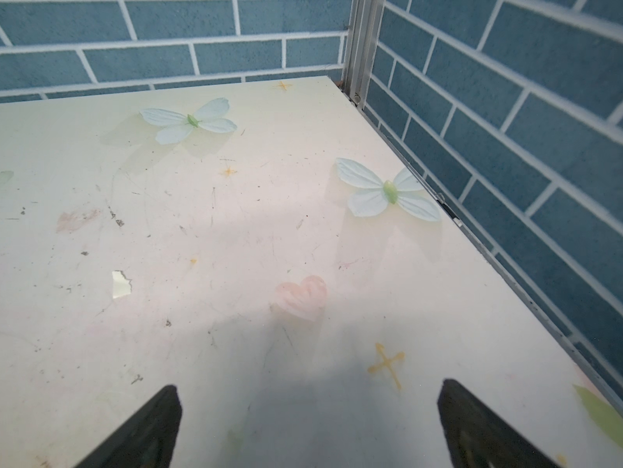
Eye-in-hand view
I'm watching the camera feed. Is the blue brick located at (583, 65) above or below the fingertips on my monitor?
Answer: above
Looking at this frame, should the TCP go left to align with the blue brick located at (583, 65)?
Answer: no
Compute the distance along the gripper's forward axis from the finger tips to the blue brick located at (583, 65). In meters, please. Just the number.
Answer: 0.156
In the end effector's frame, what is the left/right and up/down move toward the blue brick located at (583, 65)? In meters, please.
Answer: 0.196 right, 0.109 up
